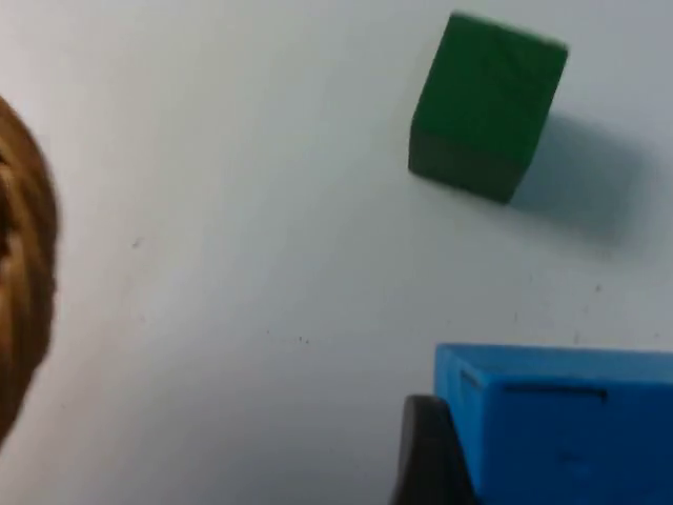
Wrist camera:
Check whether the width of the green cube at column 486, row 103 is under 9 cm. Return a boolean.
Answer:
True
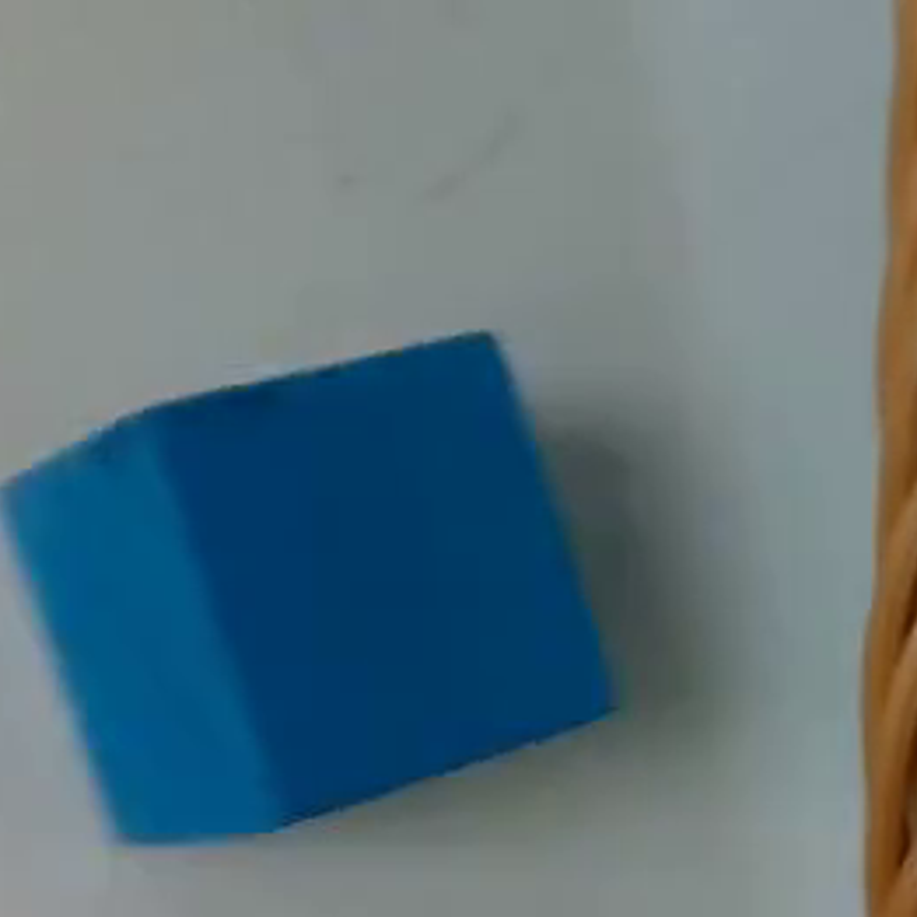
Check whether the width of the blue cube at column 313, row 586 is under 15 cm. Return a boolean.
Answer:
True
